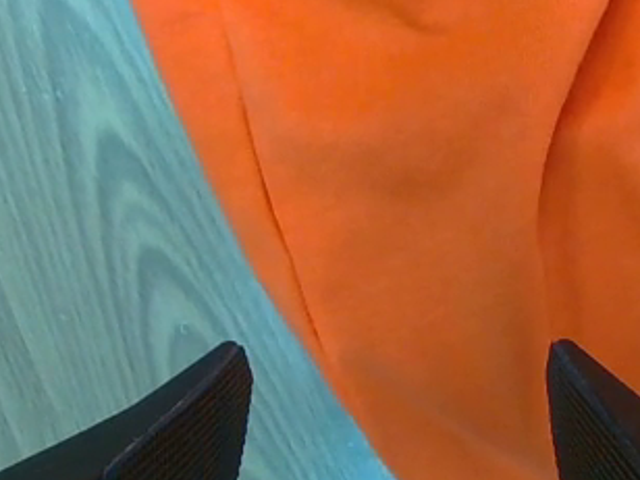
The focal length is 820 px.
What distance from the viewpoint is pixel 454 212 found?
17.8cm

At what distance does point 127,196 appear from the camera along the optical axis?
0.682ft

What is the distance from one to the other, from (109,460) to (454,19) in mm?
122

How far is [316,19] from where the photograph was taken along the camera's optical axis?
18.4 centimetres

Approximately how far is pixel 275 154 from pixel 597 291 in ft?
0.258

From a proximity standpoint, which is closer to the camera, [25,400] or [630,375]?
[630,375]

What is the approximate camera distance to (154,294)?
8.28 inches

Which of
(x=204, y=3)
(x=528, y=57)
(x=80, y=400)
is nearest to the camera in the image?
(x=528, y=57)

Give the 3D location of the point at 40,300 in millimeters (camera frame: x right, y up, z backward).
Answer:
(-71, -16, -219)

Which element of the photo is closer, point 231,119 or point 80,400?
point 231,119

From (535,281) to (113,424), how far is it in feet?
0.331

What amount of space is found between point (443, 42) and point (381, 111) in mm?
20

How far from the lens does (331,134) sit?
18.0cm

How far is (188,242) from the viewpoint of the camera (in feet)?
0.675

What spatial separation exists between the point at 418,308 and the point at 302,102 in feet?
0.171

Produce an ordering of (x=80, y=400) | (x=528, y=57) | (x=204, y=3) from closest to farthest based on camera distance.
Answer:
1. (x=528, y=57)
2. (x=204, y=3)
3. (x=80, y=400)

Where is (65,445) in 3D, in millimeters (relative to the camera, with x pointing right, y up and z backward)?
(-30, -25, -102)

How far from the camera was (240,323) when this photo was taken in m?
0.206

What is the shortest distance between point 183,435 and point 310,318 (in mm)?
81

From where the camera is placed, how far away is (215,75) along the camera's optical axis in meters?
0.192

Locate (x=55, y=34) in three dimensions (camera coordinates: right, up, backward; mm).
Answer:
(-62, 49, -205)

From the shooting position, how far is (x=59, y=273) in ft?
0.710

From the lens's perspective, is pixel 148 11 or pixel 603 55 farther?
pixel 148 11
